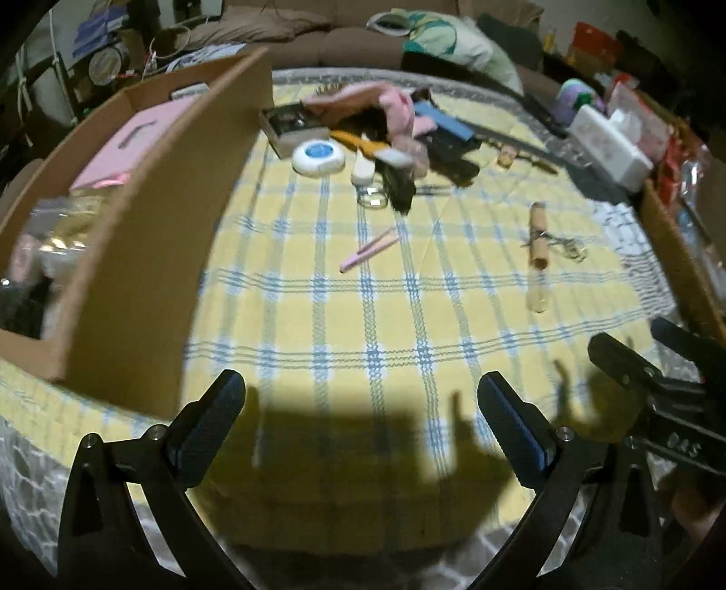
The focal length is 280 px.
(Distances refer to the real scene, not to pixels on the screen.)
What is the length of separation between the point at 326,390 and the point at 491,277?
137 millimetres

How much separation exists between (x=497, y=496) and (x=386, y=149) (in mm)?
271

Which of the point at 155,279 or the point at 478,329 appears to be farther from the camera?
the point at 478,329

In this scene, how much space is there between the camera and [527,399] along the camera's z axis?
0.141m

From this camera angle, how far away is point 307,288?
17.0 cm

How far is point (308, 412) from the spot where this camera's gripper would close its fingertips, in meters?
0.038

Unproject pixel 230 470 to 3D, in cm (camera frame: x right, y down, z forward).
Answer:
(-6.6, 9.1, 11.1)

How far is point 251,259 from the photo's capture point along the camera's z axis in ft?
0.574

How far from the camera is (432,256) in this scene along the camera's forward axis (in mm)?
192

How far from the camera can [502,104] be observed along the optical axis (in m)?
0.424

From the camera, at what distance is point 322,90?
26.9 cm

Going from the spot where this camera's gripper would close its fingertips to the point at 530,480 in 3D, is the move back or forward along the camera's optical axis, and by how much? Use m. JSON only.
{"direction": "back", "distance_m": 0.075}

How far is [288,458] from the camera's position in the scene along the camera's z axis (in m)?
0.119

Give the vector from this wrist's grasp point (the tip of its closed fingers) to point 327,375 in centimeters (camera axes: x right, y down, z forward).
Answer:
(-1.7, 0.9, 1.4)

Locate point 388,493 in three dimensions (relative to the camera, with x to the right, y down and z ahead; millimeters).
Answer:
(14, 100, 113)

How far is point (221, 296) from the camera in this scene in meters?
0.159

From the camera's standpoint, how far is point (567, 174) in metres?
0.292

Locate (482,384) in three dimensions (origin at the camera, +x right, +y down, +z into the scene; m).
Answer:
(0.048, 0.037, 0.100)

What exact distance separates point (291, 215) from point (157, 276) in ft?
0.369

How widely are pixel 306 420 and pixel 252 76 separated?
29.3cm

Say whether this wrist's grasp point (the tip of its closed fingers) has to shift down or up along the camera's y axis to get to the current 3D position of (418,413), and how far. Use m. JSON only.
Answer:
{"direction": "down", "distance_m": 0.029}

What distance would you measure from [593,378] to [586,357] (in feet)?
0.057

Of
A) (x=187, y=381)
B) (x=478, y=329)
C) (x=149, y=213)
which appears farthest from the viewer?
(x=478, y=329)

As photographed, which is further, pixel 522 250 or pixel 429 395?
pixel 522 250

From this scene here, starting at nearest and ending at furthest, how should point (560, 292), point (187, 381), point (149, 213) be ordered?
point (149, 213) < point (187, 381) < point (560, 292)

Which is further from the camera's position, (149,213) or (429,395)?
(429,395)

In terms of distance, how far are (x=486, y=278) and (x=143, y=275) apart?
20.7 cm
